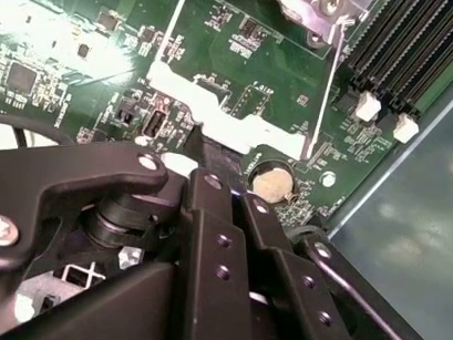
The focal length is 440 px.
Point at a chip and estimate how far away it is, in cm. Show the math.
Location: (20, 78)
Edge pixels: (9, 73), (33, 85)
Span in pixels = sqrt((33 - 9)**2 + (85 - 73)**2) = 27 px
Actual span ~ 1.1 cm
Distance = focal length * actual span / span in pixels = 440 * 1.1 / 27 = 17.9 cm
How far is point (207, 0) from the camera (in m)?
0.170
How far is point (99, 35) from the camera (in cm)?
17.7
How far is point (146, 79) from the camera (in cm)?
18.7
